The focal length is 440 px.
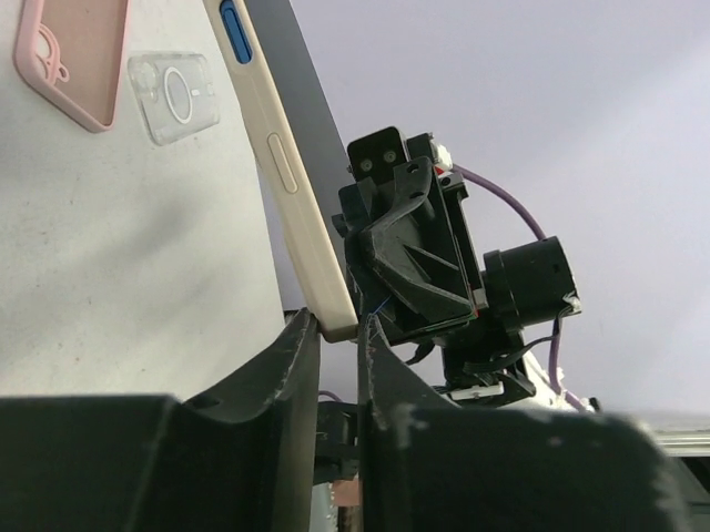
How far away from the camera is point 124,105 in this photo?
0.357 metres

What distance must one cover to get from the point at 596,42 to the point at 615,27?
3.0 centimetres

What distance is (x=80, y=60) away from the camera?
305 millimetres

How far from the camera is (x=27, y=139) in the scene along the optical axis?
261mm

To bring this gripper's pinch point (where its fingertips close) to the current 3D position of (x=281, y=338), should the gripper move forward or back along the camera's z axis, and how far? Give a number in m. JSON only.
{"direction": "back", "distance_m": 0.034}

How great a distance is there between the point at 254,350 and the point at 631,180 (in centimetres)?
63.6

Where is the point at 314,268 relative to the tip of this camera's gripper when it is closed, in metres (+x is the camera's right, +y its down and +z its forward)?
(-0.007, -0.018, -0.018)

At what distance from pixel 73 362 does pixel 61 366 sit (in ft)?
0.034

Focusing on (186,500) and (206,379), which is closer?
(186,500)

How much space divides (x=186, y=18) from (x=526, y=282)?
45.5 centimetres

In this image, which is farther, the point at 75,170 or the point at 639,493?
the point at 75,170

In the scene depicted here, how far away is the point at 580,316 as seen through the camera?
763mm

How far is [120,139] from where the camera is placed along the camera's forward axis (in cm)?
34.9

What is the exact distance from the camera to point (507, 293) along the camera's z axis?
0.962 feet

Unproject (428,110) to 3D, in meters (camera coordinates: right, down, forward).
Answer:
(0.118, -0.249, 0.674)

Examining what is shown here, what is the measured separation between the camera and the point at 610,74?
2.097 ft

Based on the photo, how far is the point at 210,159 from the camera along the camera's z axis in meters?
0.510

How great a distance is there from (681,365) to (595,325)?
0.177 meters

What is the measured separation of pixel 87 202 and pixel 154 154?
0.106 meters

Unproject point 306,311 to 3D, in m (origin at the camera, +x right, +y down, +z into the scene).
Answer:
(-0.015, 0.013, 0.140)

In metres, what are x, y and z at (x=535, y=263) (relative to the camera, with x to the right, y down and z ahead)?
(0.122, -0.005, 0.291)

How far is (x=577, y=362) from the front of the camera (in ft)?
2.596

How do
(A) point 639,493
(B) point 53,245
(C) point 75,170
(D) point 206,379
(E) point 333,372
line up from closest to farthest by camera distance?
(A) point 639,493
(B) point 53,245
(C) point 75,170
(D) point 206,379
(E) point 333,372

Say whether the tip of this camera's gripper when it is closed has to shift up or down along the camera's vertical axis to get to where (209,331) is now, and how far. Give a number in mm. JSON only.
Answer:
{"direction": "down", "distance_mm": 50}

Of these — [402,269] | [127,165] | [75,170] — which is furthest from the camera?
[127,165]

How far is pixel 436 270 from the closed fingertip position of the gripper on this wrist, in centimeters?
8.5

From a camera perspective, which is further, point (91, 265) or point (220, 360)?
point (220, 360)
